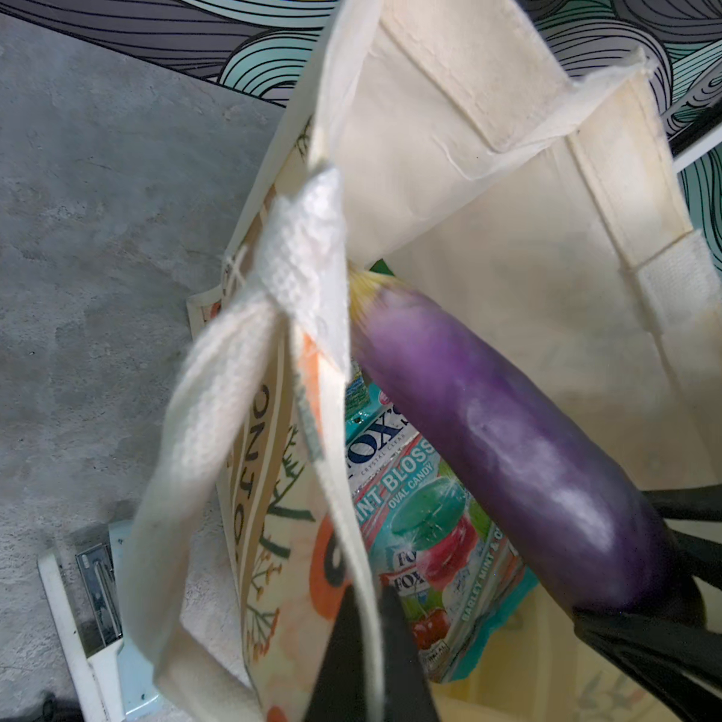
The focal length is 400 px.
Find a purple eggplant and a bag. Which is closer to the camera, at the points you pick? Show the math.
Purple eggplant: pixel (588, 532), depth: about 13.3 cm
Bag: pixel (459, 163), depth: about 17.9 cm
Depths: 13.3 < 17.9
Answer: purple eggplant
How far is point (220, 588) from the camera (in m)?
0.290
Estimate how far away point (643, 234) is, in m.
0.197
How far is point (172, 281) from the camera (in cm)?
35.4
